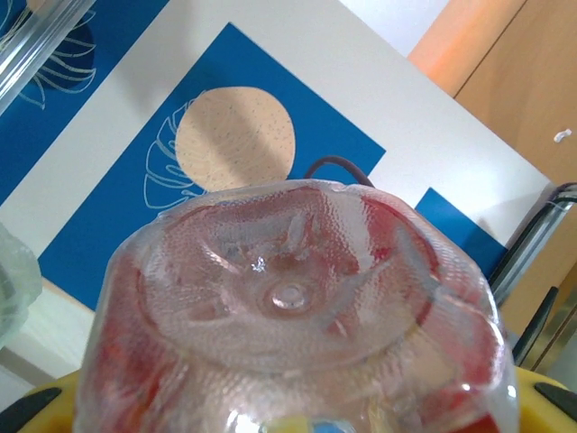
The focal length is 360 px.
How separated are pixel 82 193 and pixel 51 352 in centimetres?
30.9

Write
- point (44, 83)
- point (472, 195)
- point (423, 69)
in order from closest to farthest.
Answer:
point (44, 83)
point (472, 195)
point (423, 69)

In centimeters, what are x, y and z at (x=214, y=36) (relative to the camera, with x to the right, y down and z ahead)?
(-14.7, -35.2, 69.0)

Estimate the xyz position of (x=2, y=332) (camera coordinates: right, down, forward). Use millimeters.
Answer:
(-211, 85, 258)

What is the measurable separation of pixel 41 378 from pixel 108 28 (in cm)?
66.3

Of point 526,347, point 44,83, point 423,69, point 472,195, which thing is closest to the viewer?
point 526,347

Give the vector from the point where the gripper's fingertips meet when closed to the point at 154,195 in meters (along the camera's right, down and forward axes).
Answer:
(-0.263, -0.075, 0.594)

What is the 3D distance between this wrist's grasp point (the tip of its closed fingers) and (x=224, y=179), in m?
0.632

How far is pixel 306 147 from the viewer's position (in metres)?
0.722

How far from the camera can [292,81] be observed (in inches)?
28.11

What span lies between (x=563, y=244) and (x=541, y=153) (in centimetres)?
26.1

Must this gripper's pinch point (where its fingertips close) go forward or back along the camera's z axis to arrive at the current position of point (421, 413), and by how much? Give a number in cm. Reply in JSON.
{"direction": "back", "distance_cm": 3.5}

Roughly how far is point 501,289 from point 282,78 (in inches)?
24.93

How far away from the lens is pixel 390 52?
0.738 m

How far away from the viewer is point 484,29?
0.971 metres

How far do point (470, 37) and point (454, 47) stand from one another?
53 mm

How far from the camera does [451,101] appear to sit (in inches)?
29.86

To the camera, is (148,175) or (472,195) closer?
(148,175)

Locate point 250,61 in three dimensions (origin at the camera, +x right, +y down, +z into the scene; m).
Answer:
(-0.077, -0.306, 0.702)

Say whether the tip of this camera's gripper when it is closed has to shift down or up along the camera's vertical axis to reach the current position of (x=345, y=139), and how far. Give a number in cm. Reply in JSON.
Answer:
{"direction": "up", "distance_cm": 19.3}

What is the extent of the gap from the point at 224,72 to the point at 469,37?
2.339 feet

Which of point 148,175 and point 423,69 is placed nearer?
point 148,175

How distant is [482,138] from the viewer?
0.769 m

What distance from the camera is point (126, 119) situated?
0.676 m

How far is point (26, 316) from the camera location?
0.942 ft

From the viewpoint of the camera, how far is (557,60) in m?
0.987

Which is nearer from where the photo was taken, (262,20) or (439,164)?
(262,20)
